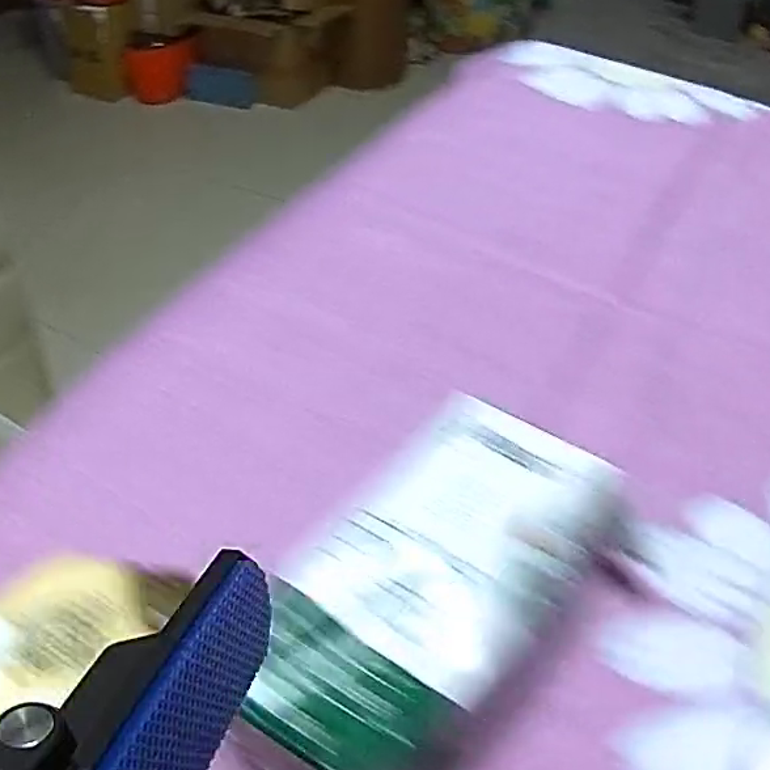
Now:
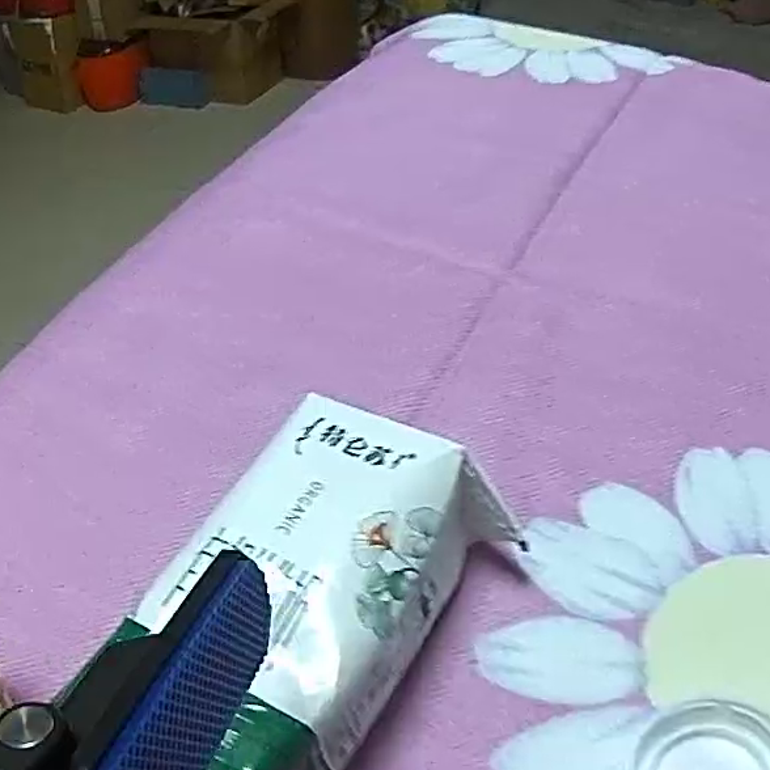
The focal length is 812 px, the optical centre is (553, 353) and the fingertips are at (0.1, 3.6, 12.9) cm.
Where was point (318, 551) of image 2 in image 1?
[469, 541]
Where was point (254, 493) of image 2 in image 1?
[405, 485]
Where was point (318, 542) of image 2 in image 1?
[469, 533]
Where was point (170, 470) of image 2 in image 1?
[313, 461]
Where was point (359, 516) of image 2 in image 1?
[505, 512]
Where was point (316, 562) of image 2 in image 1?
[467, 550]
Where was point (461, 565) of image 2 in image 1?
[586, 563]
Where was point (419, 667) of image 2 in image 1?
[544, 653]
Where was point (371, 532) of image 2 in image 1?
[513, 526]
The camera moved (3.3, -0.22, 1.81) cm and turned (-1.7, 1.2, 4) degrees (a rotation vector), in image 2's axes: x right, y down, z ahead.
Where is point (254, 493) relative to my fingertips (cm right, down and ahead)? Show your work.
Match in image 1: (405, 485)
Lens distortion: too large to triangulate
Depth ≈ 16.2 cm
Right of the camera ≈ -6.3 cm
Down from the camera ≈ 3.0 cm
Offset = (right, down, depth) − fingertips = (-6.3, 3.0, 16.2) − (0.1, 3.6, 12.9) = (-6.4, -0.6, 3.3) cm
Between the fingers? no
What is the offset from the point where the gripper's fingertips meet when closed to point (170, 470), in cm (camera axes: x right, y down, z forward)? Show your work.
Match in image 1: (313, 461)
Lens distortion: too large to triangulate
Depth ≈ 21.2 cm
Right of the camera ≈ -10.9 cm
Down from the camera ≈ 3.4 cm
Offset = (right, down, depth) − fingertips = (-10.9, 3.4, 21.2) − (0.1, 3.6, 12.9) = (-11.0, -0.2, 8.3) cm
Between the fingers? no
